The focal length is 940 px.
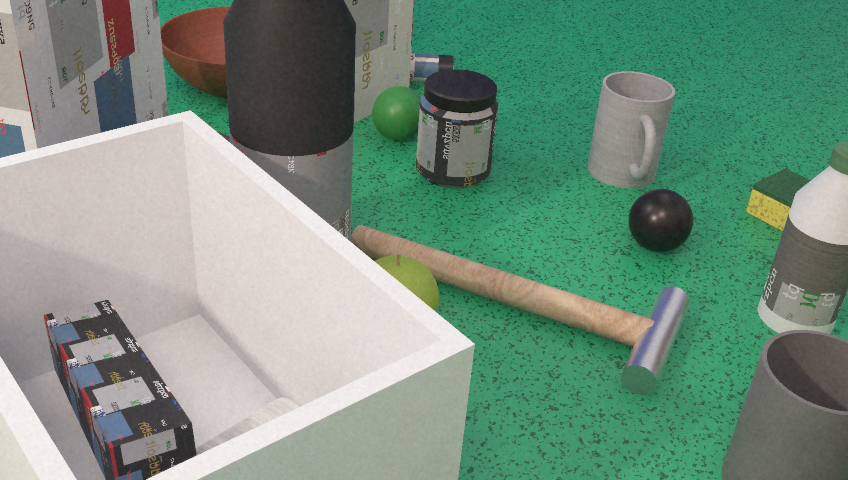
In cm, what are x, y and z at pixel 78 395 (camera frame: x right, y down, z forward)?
(-19.7, 8.9, 53.4)

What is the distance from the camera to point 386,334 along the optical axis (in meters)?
0.503

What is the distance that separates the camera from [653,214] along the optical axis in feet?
2.669

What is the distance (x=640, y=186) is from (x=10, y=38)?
59.2 cm

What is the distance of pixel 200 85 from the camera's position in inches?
39.78

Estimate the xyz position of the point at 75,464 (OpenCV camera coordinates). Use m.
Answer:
(-0.222, 0.143, 0.596)

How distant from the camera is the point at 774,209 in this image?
887mm

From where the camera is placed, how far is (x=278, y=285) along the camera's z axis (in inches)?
23.40

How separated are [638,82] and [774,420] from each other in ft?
1.542

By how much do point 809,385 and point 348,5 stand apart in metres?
0.562

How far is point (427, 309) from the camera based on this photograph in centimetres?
48.1

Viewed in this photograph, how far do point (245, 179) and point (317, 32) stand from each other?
0.105m

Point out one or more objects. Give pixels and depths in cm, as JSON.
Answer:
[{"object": "jar", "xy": [456, 128], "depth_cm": 87.4}, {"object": "mug", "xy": [630, 129], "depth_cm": 90.5}]

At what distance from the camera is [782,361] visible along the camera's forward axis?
60.7 cm

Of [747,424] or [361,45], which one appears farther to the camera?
[361,45]

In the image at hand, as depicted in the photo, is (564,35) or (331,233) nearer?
(331,233)

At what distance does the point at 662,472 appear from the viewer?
2.055 feet

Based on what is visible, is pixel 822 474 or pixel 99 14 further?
pixel 99 14
